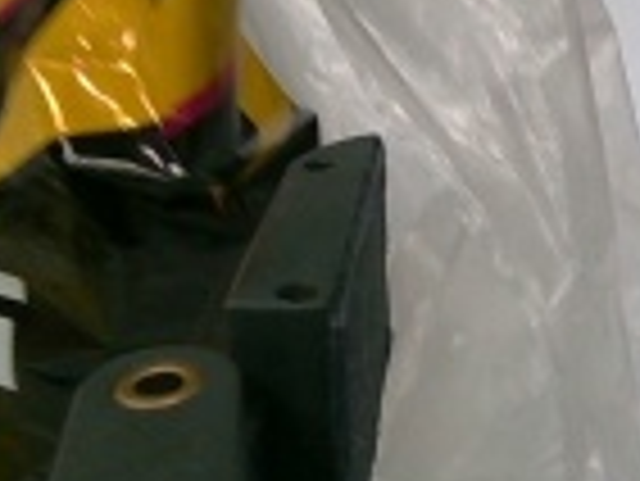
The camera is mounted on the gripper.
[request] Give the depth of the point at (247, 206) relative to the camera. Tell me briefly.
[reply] Looks like 11.2 centimetres.
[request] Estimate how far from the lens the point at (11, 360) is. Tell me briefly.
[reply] I'd estimate 13.5 centimetres.
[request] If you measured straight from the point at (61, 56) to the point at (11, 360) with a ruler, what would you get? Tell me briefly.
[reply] approx 3.9 centimetres
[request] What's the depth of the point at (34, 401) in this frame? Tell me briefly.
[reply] Maybe 13.2 centimetres.
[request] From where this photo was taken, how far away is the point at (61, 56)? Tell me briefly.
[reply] 12.9 centimetres, roughly.
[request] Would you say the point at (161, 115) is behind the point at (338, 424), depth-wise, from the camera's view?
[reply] Yes
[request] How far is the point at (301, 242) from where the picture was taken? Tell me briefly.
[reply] I'd estimate 8.2 centimetres.
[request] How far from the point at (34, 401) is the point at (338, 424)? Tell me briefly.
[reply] Best guess: 6.8 centimetres.
